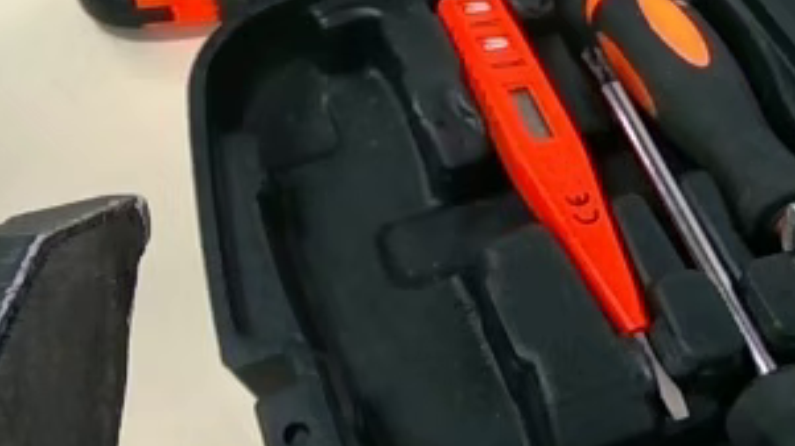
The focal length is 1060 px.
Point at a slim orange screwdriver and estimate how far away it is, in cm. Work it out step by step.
Position in the image: (545, 154)
Edge pixels: (539, 219), (600, 189)
Size in pixels = √((600 - 539)² + (219 - 189)²) = 68 px
Physical size ≈ 1.5 cm
Depth = focal length × physical size / size in pixels = 1060 × 1.5 / 68 = 23.4 cm
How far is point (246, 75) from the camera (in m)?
0.267
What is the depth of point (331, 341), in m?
0.227
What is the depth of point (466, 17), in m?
0.262
